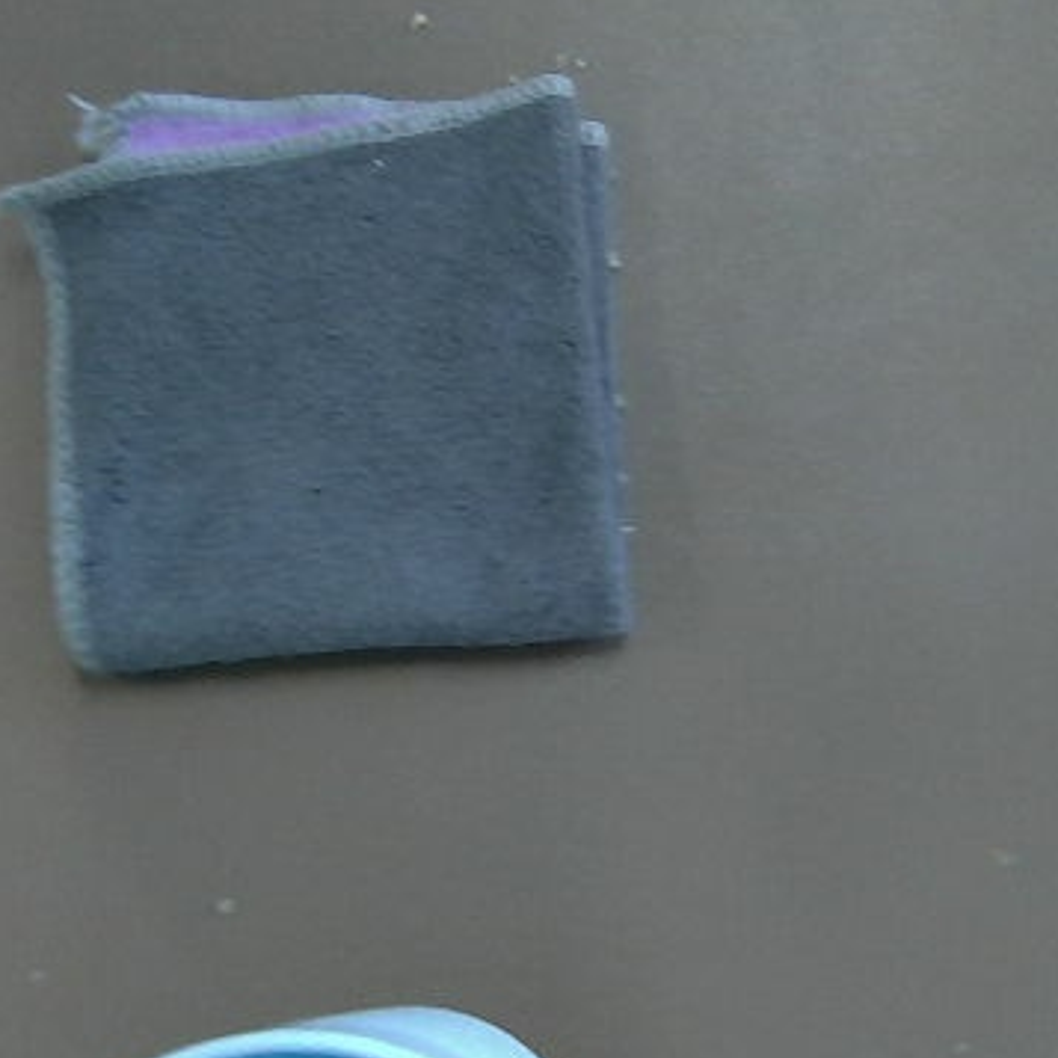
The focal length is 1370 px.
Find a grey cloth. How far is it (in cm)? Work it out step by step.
Location: (336, 428)
Edges: (50, 390), (612, 349)
Span in the image = sqrt((612 - 50)^2 + (390 - 349)^2) = 563 px
True span: about 12.6 cm
Distance from the camera = focal length * true span / span in the image = 1370 * 12.6 / 563 = 30.7 cm
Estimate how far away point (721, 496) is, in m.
0.301
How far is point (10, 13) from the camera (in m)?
0.332
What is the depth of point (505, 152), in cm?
30.4
